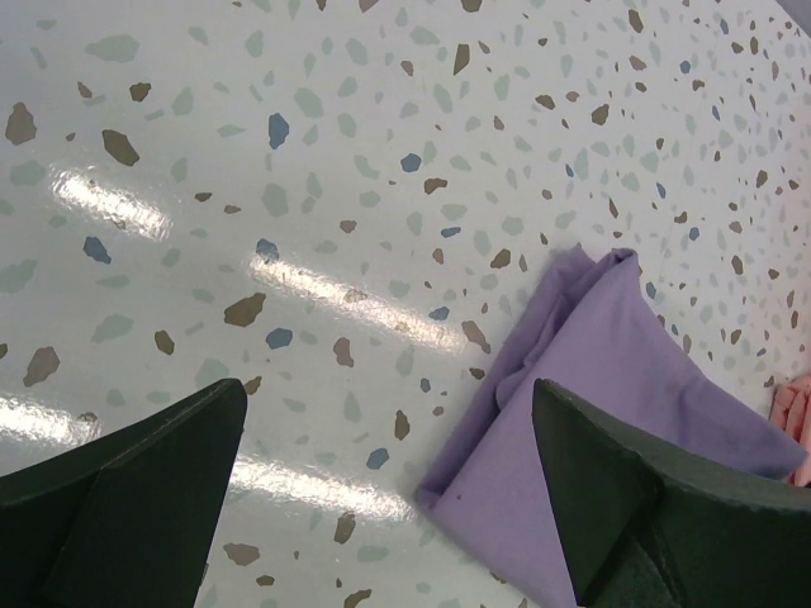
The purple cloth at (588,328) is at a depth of 36.4cm.
